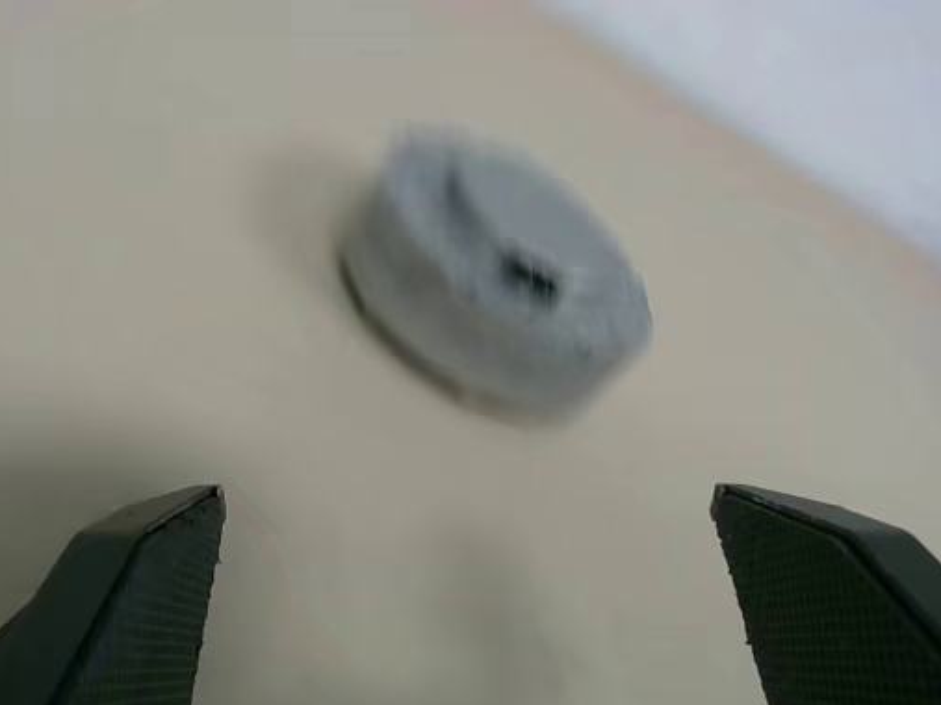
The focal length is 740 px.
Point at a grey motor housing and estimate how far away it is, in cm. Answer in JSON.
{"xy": [474, 258], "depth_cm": 17.4}
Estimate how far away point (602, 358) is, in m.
0.181
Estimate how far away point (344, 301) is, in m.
0.188
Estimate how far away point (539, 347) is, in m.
0.174
